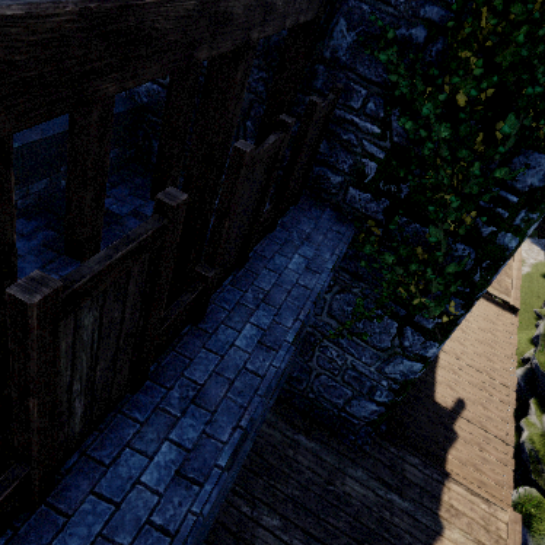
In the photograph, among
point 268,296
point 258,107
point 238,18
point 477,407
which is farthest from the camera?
point 477,407

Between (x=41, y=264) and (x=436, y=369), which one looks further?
(x=436, y=369)

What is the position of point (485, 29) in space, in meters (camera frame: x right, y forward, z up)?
(2.34, 5.11, 2.64)

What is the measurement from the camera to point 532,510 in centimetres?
1363

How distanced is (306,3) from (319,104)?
0.94 m

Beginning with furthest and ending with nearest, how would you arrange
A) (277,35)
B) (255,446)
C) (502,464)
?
(502,464) → (255,446) → (277,35)

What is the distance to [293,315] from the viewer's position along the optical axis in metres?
4.84

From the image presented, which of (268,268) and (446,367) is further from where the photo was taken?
(446,367)

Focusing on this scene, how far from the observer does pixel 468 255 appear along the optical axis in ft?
21.0

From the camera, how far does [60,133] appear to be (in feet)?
20.5

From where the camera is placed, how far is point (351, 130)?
6372mm

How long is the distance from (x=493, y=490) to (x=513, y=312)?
718 cm

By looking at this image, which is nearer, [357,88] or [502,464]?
[357,88]

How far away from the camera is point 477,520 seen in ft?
26.8

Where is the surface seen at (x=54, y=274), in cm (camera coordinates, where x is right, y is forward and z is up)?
(-261, 571, -4)

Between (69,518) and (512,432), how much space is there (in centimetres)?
1033

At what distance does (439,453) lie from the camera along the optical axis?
9.23 m

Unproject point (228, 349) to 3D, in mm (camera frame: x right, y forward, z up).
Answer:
(-395, 4213, -704)

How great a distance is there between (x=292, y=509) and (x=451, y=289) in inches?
168

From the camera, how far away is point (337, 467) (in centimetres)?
817

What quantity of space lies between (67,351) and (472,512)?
8545mm

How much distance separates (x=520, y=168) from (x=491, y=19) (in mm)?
1707

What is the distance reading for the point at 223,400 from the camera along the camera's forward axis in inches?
148
